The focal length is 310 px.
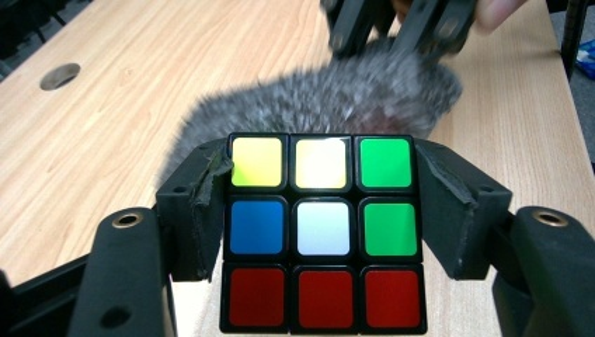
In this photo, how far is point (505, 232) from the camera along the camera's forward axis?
6.7 centimetres

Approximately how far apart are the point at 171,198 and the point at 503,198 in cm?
7.3

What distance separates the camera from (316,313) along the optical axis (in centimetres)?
8.2

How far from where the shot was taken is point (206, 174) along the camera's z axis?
80 mm

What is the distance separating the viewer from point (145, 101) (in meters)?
0.31

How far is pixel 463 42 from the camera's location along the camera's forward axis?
134 mm

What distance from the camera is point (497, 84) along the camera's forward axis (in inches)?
9.76

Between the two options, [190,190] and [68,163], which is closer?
[190,190]

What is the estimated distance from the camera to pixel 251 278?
84mm

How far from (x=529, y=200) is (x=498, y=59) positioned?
14.0 centimetres

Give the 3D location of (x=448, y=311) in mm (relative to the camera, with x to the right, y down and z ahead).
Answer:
(81, 77, 163)

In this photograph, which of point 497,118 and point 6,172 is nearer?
point 497,118

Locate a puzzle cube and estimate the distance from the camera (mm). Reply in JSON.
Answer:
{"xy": [323, 232], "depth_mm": 87}

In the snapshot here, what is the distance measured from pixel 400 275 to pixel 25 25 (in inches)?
94.47

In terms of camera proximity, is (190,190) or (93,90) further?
(93,90)

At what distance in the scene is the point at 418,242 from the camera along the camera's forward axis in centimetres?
8.7

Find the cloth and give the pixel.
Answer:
[316, 98]

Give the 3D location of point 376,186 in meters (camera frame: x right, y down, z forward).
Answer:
(0.024, 0.005, 0.091)
